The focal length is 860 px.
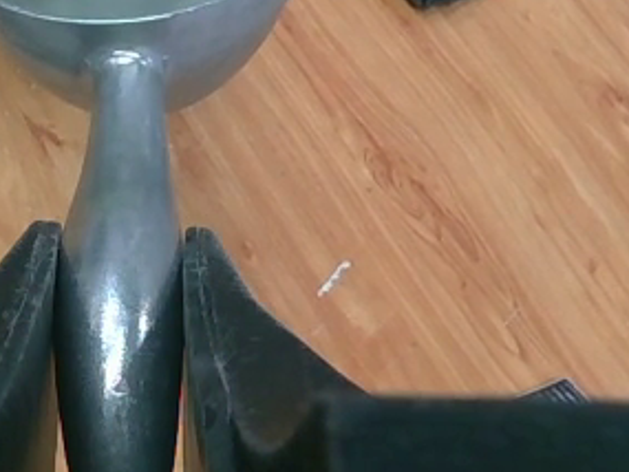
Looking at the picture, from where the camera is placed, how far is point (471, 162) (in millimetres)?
507

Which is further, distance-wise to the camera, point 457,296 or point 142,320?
point 457,296

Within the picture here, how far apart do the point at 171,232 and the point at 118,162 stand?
0.66 inches

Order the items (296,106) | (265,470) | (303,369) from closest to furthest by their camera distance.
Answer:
(265,470)
(303,369)
(296,106)

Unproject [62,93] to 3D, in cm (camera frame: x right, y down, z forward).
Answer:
(-5.4, -3.1, 17.8)

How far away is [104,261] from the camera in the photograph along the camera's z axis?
0.400ft

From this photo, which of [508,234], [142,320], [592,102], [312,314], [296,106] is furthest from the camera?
[592,102]

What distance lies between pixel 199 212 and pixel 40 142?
0.275ft

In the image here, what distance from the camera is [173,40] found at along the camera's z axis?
16.6 centimetres

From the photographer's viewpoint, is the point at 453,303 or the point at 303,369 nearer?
the point at 303,369

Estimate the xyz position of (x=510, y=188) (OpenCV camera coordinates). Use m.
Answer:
(0.109, -0.028, 0.514)

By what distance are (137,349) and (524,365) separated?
1.254 ft

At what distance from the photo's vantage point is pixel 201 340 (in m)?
0.097

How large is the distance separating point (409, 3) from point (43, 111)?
247 mm

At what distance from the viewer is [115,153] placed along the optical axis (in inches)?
5.53

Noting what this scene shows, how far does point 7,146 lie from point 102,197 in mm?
275

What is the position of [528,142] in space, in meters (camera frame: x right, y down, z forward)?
(0.125, -0.057, 0.534)

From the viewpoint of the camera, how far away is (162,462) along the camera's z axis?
0.114 metres

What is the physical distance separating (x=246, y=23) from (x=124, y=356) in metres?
0.087

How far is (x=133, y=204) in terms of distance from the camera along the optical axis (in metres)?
0.131

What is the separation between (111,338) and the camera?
116mm

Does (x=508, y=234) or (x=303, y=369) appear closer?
(x=303, y=369)

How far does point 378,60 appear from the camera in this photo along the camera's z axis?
505mm
